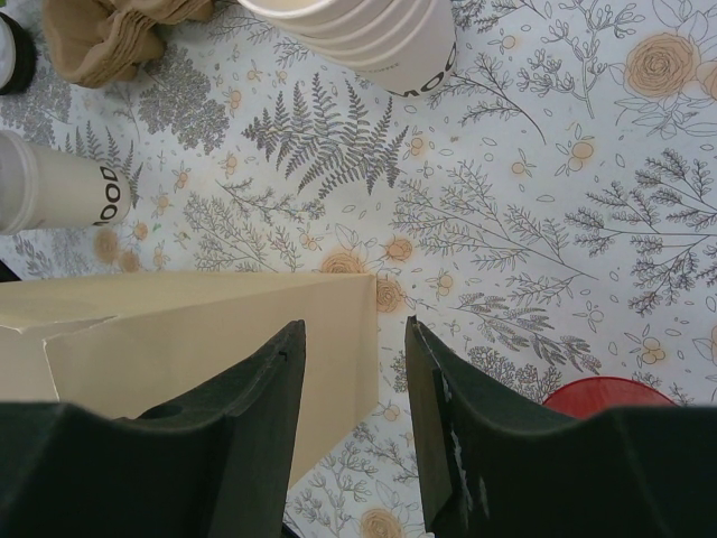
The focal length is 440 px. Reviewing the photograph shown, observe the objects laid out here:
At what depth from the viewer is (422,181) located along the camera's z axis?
1.122 ft

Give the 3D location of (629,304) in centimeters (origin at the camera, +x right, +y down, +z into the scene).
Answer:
(18.1, 2.0, 29.2)

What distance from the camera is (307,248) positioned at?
1.266ft

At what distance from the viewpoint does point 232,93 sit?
407 millimetres

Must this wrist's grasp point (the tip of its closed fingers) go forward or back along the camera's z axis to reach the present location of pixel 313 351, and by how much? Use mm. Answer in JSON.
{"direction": "forward", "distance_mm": 104}

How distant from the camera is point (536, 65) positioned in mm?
306

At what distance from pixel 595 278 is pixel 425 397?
0.245 m

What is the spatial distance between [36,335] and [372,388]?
0.271m

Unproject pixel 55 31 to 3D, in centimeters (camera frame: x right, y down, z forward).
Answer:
(-28.5, -22.7, 41.0)

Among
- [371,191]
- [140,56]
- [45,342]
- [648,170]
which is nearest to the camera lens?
[45,342]

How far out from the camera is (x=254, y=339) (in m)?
0.200

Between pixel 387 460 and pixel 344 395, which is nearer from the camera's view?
pixel 344 395

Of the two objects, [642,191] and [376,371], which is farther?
[376,371]

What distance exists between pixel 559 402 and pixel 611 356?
0.155ft

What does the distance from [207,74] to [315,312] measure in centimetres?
29.0

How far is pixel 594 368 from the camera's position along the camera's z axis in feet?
0.994

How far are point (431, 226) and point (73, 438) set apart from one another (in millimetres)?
320

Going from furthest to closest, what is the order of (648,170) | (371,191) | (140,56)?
(140,56), (371,191), (648,170)

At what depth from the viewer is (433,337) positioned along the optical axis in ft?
0.408

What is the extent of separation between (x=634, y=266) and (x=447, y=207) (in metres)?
0.132

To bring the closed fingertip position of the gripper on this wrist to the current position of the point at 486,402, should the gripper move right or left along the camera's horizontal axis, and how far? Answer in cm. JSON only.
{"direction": "right", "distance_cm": 2.5}

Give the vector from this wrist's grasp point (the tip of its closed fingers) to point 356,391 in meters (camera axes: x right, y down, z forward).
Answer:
(0.000, 0.067, 0.174)

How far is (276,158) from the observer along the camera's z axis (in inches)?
15.44

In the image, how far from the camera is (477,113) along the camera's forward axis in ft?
1.059

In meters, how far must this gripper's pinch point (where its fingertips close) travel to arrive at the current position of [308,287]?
0.105

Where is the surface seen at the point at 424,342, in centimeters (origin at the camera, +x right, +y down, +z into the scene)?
(1.8, 1.9, 12.1)
